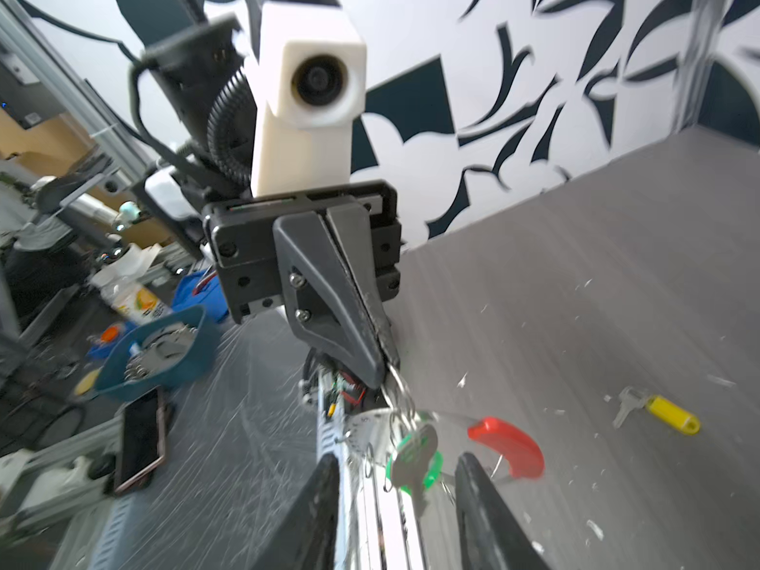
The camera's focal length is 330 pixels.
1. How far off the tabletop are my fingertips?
The drop is 34 centimeters.
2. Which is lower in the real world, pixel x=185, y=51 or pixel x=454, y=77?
Pixel x=454, y=77 is lower.
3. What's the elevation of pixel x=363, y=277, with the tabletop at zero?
It's 35 centimeters up.
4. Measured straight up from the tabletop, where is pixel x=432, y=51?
It's 29 centimeters up.
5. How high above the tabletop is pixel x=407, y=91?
It's 26 centimeters up.
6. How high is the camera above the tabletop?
It's 43 centimeters up.
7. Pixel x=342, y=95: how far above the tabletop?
Its height is 40 centimeters.
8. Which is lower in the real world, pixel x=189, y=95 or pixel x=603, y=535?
Pixel x=603, y=535 is lower.
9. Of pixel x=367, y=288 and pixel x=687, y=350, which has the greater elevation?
It's pixel x=367, y=288.
